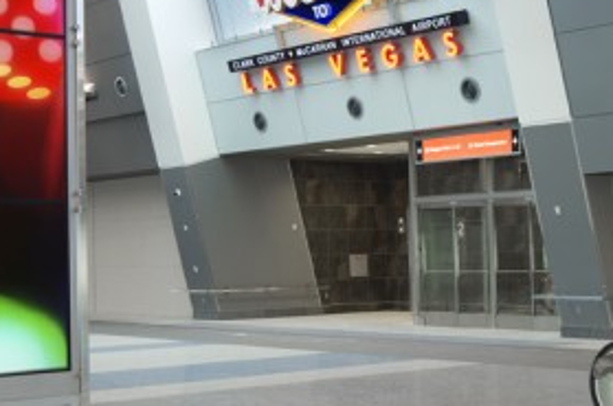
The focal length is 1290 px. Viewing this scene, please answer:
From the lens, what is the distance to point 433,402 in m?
11.8

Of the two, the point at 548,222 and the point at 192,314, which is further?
the point at 192,314

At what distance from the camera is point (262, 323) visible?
2477 cm

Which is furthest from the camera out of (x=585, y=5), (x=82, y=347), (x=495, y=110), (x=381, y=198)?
(x=381, y=198)

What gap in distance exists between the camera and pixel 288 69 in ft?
78.4

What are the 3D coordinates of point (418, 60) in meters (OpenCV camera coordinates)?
(1.87, -2.39, 21.33)

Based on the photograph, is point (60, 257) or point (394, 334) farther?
point (394, 334)

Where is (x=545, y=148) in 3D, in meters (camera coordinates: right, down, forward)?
(3.54, -0.81, 18.85)

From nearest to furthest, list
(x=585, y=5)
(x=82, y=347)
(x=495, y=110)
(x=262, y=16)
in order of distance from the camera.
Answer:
(x=82, y=347) → (x=585, y=5) → (x=495, y=110) → (x=262, y=16)

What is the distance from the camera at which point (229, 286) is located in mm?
26641

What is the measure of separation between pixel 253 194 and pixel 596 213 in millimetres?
9973

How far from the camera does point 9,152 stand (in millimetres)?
7486

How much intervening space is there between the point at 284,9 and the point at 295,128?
248cm

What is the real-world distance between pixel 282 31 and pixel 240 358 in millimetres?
8932

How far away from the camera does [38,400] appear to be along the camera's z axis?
24.4ft

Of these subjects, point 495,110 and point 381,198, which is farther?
point 381,198

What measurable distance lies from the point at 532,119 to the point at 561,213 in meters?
1.48

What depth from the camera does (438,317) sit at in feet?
76.9

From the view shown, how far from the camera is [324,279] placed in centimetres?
2828

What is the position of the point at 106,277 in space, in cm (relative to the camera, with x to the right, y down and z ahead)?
(-473, 176, 3093)

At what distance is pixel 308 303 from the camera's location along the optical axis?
91.5ft

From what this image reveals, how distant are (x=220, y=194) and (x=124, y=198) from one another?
454 centimetres

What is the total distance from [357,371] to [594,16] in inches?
240
